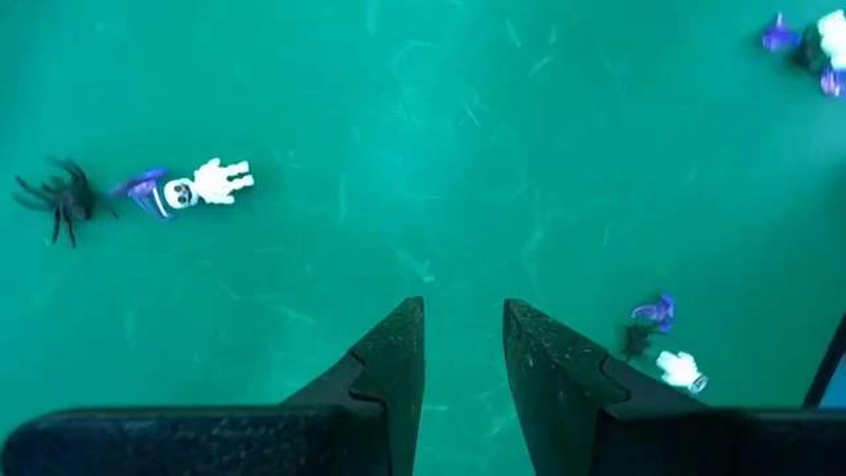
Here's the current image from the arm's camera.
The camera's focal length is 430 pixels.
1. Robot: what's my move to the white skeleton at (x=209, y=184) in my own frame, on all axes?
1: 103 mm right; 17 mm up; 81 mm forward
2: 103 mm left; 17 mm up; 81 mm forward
2
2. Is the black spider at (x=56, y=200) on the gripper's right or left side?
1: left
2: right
1
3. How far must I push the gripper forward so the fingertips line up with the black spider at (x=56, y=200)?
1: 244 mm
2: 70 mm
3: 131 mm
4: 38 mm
2
